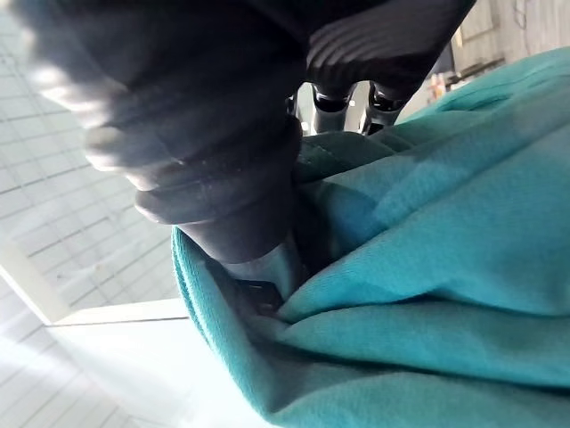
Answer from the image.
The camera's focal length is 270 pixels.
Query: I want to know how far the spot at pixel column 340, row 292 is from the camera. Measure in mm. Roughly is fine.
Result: 67
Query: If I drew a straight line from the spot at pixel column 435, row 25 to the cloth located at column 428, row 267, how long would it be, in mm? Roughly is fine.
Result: 62
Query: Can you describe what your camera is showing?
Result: A black robotic hand is holding bunched teal fabric, with a pale surface marked by grid lines in the background.
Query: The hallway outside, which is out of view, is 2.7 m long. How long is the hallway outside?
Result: 2.7 m long
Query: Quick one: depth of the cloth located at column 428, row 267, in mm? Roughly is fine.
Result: 60
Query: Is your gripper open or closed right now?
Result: My gripper looks closed on the fabric.
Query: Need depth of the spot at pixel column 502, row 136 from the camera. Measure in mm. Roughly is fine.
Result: 58
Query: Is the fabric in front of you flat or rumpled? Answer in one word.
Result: Rumpled
